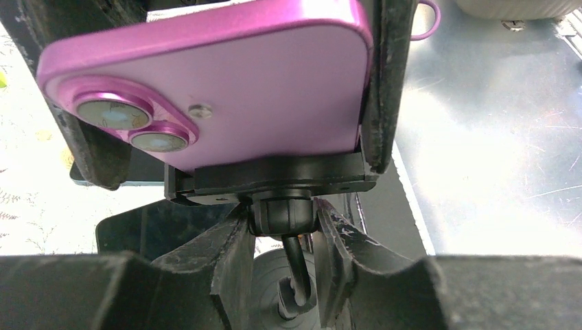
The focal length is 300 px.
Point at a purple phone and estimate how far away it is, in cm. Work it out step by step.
Location: (225, 85)
Edge pixels: (60, 107), (367, 67)
Apparent span = sqrt((367 - 60)^2 + (107 - 67)^2) = 310 px
True span: about 6.7 cm
Distance = focal length * true span / apparent span = 300 * 6.7 / 310 = 6.5 cm
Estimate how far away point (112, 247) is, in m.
0.287
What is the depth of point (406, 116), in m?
0.405
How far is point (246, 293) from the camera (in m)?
0.083
